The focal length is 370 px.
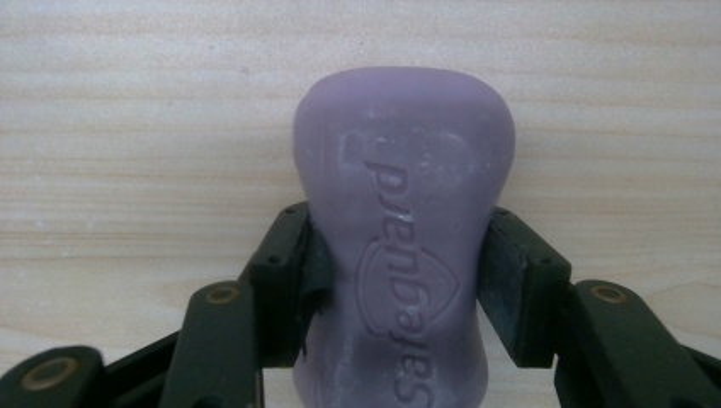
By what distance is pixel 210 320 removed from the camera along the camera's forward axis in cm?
6.0

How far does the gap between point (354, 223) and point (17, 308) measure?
0.423 feet

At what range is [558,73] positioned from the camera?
10.2cm

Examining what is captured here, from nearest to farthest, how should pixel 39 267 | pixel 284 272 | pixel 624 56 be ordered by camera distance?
pixel 284 272, pixel 624 56, pixel 39 267

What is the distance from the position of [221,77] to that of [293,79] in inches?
0.81

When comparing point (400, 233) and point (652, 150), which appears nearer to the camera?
point (400, 233)

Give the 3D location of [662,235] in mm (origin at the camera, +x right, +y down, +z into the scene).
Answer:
(93, 9, 112)

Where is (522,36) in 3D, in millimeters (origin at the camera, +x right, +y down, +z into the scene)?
(45, -46, 100)

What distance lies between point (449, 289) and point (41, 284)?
0.13 metres

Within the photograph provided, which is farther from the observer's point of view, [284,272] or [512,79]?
[512,79]

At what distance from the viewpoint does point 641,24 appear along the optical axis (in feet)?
0.32

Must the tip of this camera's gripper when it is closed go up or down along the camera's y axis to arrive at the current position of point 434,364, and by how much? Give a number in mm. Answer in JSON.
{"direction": "down", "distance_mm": 27}

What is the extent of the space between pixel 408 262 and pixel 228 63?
0.07 metres

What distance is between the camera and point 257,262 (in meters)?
0.07

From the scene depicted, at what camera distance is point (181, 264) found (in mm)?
119

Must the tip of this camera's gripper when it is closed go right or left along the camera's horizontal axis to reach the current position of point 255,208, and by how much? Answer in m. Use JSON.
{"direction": "left", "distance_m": 0.041}

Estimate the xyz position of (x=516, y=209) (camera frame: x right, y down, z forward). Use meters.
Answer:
(0.048, 0.001, 0.112)

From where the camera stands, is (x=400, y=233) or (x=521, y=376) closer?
(x=400, y=233)

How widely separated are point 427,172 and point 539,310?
0.03 meters

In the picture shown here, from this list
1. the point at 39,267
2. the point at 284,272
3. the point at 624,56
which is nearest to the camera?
the point at 284,272

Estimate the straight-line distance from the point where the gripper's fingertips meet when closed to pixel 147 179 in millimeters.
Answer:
76

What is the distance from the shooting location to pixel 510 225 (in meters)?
0.08

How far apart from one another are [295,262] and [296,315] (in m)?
0.01

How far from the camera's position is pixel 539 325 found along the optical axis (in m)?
0.07

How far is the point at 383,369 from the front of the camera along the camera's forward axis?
81mm

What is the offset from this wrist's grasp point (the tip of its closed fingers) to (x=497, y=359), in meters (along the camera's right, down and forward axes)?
(0.034, 0.040, 0.002)

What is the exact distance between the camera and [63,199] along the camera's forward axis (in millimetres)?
115
